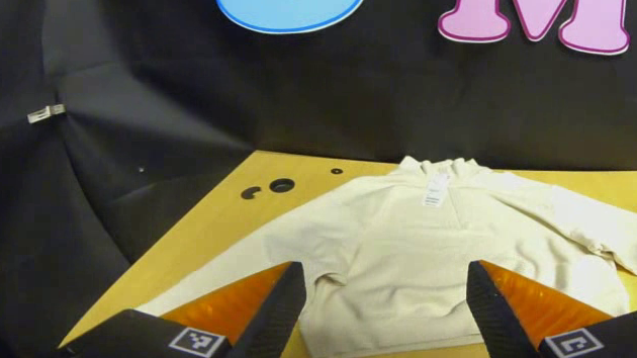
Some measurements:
Q1. Depth of the cream garment at pixel x=431, y=259 from the viewer?
A. 177 mm
B. 111 mm
C. 282 mm
D. 449 mm
A1. D

Q2. Depth of pixel x=618, y=72 from the viewer?
A. 349 mm
B. 80 mm
C. 168 mm
A2. A

Q3. Depth of pixel x=207, y=259 from the viewer?
A. 803 mm
B. 498 mm
A3. B

Q4. Depth of pixel x=148, y=36 from the viewer?
A. 393 mm
B. 597 mm
C. 906 mm
A4. B

Q5. Depth of pixel x=600, y=330 from the viewer?
A. 62 mm
B. 31 mm
A5. A

